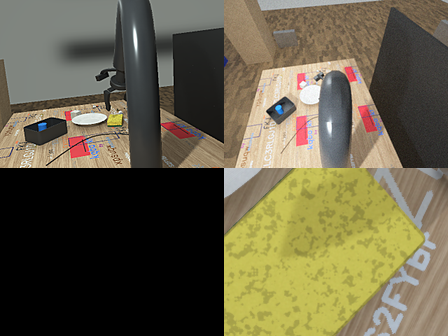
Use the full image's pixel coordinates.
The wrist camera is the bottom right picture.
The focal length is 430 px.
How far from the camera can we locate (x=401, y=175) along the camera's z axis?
0.209 metres

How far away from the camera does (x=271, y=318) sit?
0.580 ft

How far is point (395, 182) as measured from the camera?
209mm

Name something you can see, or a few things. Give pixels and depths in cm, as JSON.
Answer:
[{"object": "sponge", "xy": [295, 266], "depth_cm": 17.7}]

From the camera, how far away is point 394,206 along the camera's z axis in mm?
184

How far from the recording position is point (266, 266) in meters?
0.174

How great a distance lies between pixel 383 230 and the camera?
0.184 meters

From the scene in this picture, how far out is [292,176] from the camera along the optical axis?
0.173m

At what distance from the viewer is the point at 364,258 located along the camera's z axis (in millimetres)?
183
